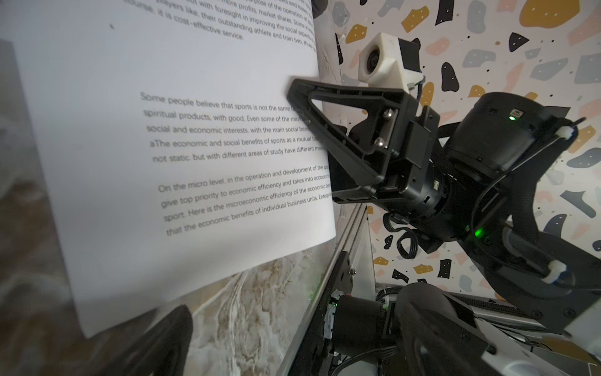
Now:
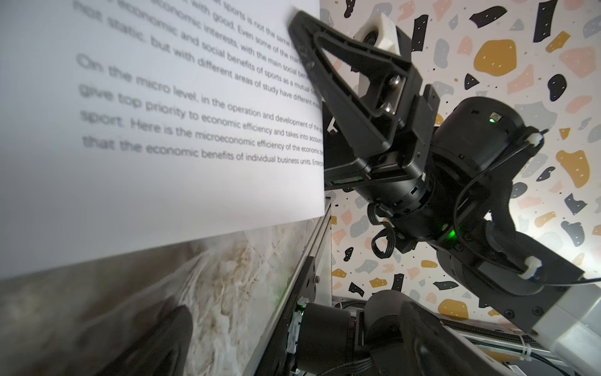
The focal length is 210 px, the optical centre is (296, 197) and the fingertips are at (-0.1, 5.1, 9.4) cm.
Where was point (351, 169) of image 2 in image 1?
[358, 192]
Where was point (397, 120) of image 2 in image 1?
[390, 152]
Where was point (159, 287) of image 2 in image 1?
[216, 298]
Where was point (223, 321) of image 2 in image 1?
[264, 316]
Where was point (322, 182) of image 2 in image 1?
[332, 209]
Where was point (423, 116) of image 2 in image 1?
[418, 140]
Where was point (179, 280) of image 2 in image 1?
[229, 291]
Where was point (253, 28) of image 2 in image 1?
[258, 111]
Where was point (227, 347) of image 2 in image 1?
[270, 334]
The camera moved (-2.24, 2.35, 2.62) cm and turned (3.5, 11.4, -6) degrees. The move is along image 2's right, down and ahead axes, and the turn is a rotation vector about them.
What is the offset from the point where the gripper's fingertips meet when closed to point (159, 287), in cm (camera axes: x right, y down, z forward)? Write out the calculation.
Match in image 1: (216, 298)
Lens distortion: small, but non-square pixels can throw off triangulation
Depth ≈ 8.6 cm
Right of the camera ≈ -5.6 cm
Down from the camera ≈ 3.4 cm
Offset = (right, down, depth) - fingertips = (-5.6, 3.4, 8.6) - (-0.1, 5.1, 9.4) = (-5.5, -1.7, -0.8) cm
Between the fingers? no
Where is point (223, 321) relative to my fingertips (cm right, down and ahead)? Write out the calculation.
Match in image 1: (264, 316)
Lens distortion: small, but non-square pixels can throw off triangulation
Depth ≈ 12.4 cm
Right of the camera ≈ -4.3 cm
Down from the camera ≈ 6.8 cm
Offset = (right, down, depth) - fingertips = (-4.3, 6.8, 12.4) - (-0.1, 5.1, 9.4) = (-4.2, 1.7, 3.0) cm
Between the fingers? no
